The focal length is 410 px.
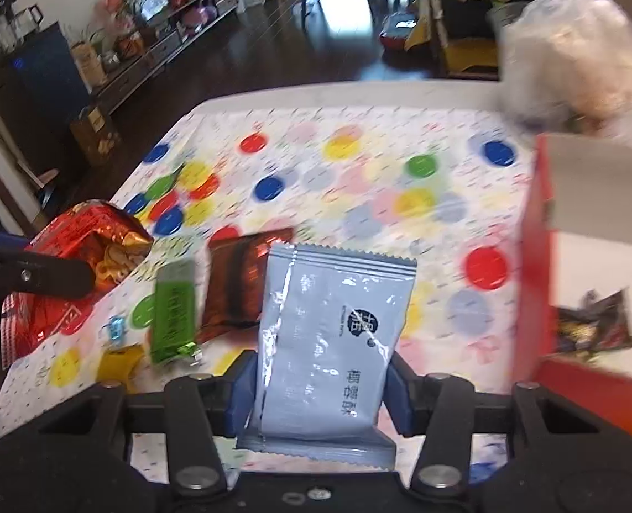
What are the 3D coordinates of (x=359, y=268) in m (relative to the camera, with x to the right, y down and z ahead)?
(0.015, 0.004, 0.139)

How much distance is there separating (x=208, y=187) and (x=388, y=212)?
9.14 inches

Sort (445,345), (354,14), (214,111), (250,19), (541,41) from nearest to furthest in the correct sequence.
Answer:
(445,345) < (541,41) < (214,111) < (354,14) < (250,19)

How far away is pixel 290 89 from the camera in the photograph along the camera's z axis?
658 millimetres

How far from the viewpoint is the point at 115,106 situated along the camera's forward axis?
2350mm

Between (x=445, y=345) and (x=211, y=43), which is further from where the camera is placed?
(x=211, y=43)

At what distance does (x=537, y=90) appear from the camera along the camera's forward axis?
410mm

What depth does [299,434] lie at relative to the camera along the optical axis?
4.84 inches

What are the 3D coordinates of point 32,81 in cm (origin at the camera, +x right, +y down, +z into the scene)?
(-150.6, -93.7, 166.6)

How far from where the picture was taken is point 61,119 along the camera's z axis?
1.93 m

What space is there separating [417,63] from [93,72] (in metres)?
2.04

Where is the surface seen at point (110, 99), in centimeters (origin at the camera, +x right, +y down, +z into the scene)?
(-132.3, -101.5, 229.0)

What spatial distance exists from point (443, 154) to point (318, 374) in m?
0.40

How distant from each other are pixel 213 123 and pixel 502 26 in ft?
1.48

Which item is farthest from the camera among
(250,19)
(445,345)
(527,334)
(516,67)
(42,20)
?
(250,19)

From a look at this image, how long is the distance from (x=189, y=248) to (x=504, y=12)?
0.48 m

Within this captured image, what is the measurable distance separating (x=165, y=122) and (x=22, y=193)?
976 millimetres

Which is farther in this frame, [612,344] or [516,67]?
[516,67]

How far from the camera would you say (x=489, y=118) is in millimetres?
501

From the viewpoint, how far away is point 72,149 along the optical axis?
2060 millimetres

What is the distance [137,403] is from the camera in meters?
0.09

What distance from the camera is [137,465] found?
0.28 m
